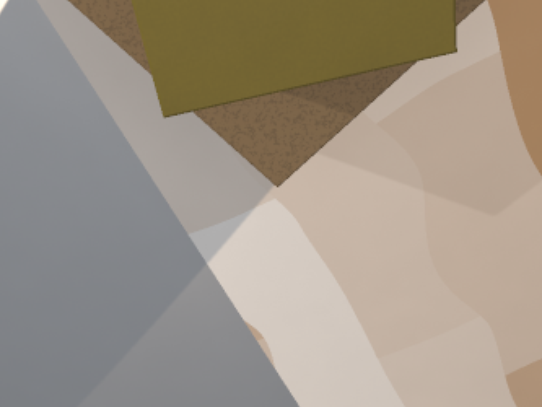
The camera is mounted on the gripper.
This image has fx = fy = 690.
Find the distance between the spot at pixel [218, 279] and the camera.
1) 6.3cm
2) 28.3cm
3) 13.4cm
4) 3.0cm
2
Find the distance between the spot at pixel [419, 74] and the camera.
1) 49.8cm
2) 12.7cm
3) 25.1cm
4) 98.7cm
3
Find the distance between the spot at pixel [300, 388] and the camera.
1) 45.0cm
2) 31.6cm
2
